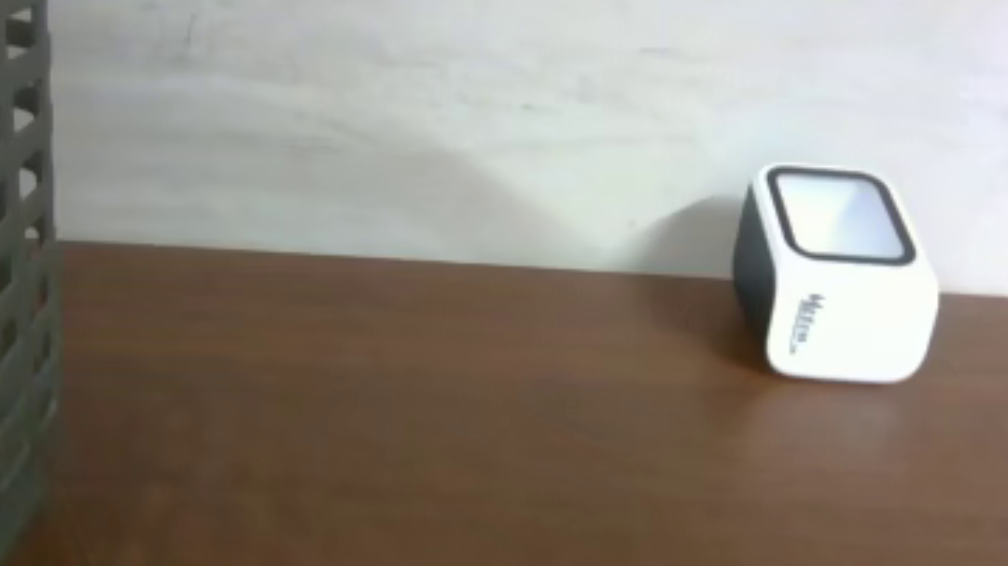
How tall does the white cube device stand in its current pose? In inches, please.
3.4
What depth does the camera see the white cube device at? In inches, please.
19.3
